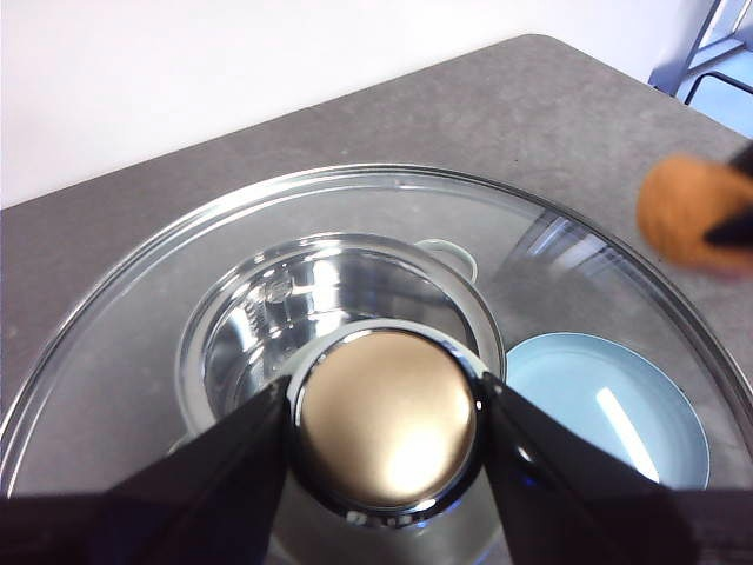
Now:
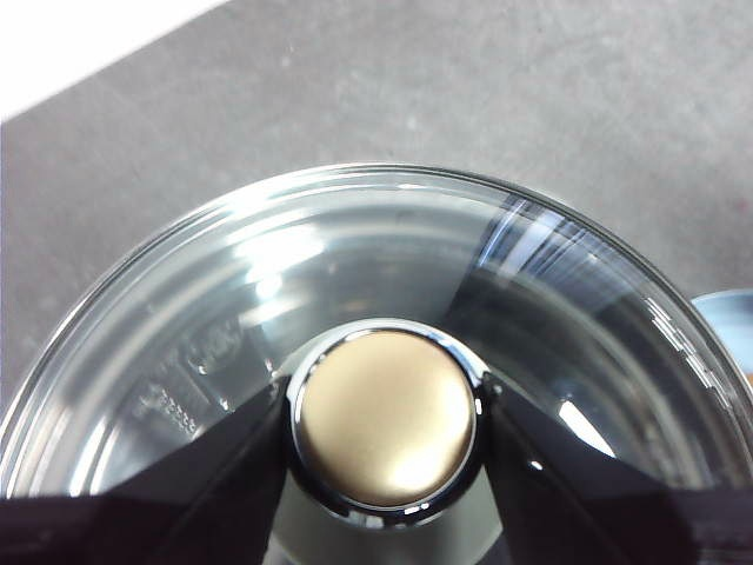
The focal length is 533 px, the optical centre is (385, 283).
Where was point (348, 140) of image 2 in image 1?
[374, 206]
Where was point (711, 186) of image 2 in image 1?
[597, 274]
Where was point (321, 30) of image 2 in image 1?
[372, 135]
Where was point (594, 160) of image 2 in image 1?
[527, 246]
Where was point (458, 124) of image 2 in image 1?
[446, 208]
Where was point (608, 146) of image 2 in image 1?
[539, 239]
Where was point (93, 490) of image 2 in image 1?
[232, 314]
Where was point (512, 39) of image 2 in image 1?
[496, 162]
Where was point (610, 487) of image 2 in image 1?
on the gripper
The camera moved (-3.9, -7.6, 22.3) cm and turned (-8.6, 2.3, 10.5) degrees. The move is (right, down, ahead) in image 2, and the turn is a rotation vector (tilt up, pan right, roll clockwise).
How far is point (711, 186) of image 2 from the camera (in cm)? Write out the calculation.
Match in image 1: (597, 274)
Lens distortion: small
Corrected for the turn = (597, 274) rotated by (8.6, -2.3, -10.5) degrees = (564, 157)
Shift in x = 564 - 711 = -147 px
Pixels from centre = 564 - 385 = 179 px
Depth = (focal length * move right - pixels from centre * move ahead) / shift = (533 * (-3.9) - 179 * 22.3) / (-147) = (-2078.7 - 3991.7) / (-147) = -6070.4 / (-147) = 41.3 cm
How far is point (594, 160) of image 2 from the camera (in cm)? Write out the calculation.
Match in image 1: (527, 246)
Lens distortion: small
Corrected for the turn = (527, 246) rotated by (8.6, -2.3, -10.5) degrees = (491, 141)
Shift in x = 491 - 594 = -103 px
Pixels from centre = 491 - 385 = 106 px
Depth = (focal length * move right - pixels from centre * move ahead) / shift = (533 * (-3.9) - 106 * 22.3) / (-103) = (-2078.7 - 2363.8) / (-103) = -4442.5 / (-103) = 43.1 cm
